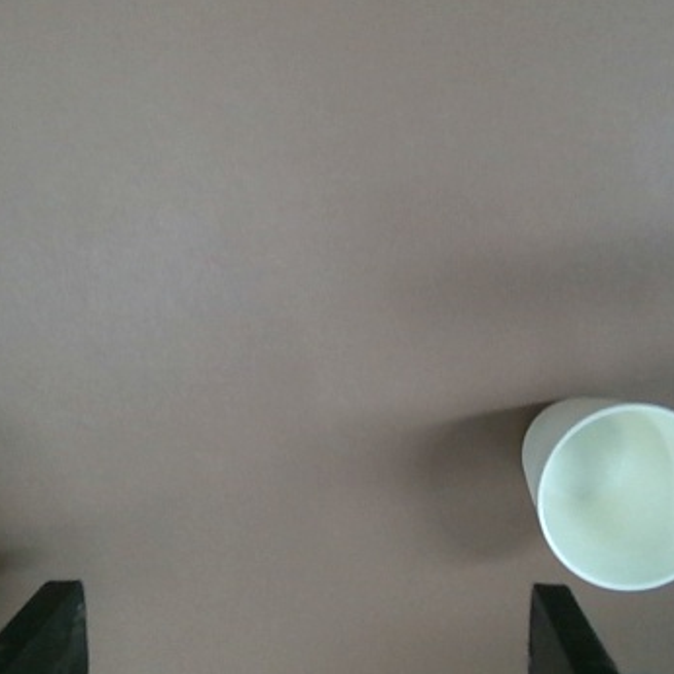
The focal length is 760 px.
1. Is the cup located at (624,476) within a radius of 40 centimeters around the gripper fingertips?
yes
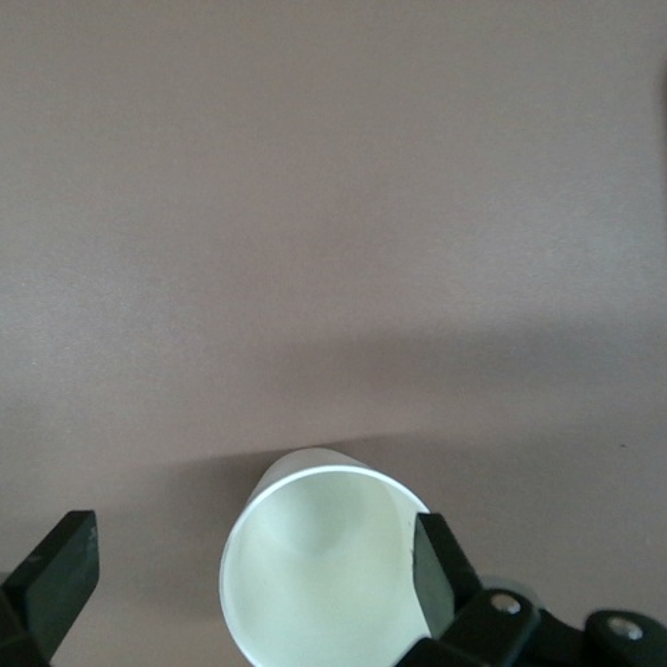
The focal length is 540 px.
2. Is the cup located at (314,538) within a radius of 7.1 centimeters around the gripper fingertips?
no
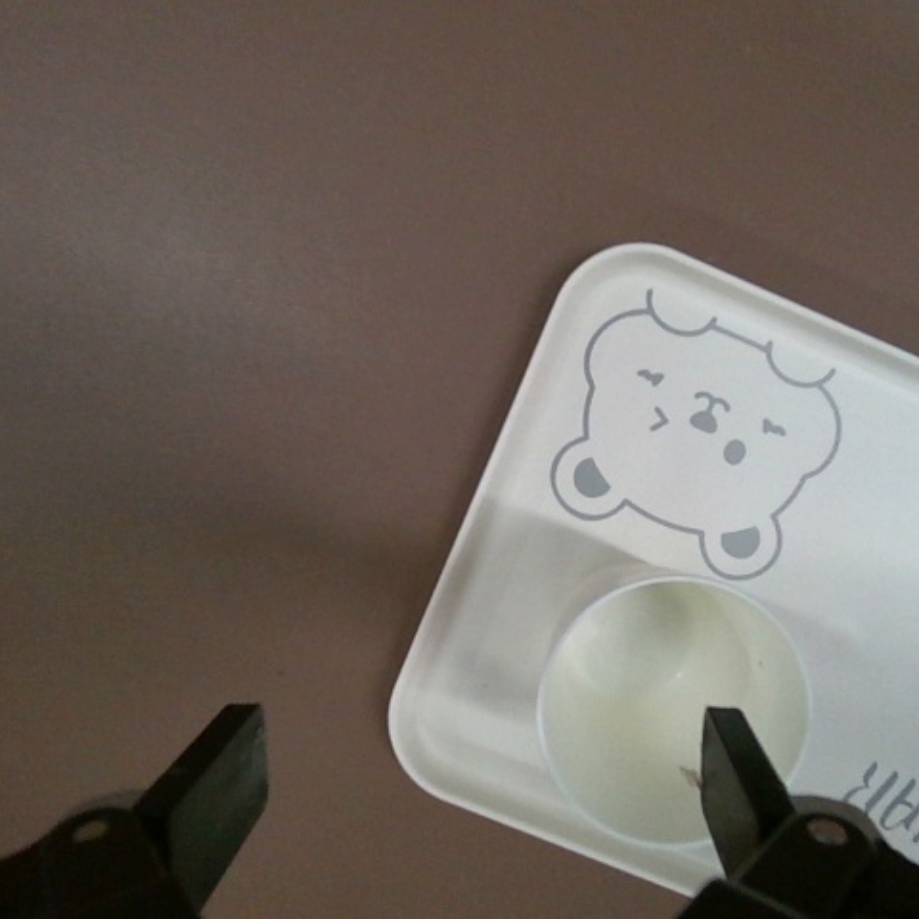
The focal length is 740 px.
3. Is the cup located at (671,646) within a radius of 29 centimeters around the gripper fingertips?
yes
